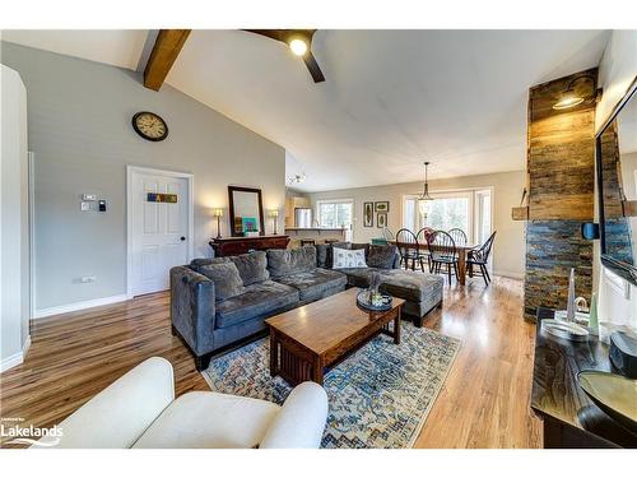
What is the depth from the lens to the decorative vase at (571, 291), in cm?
131.3
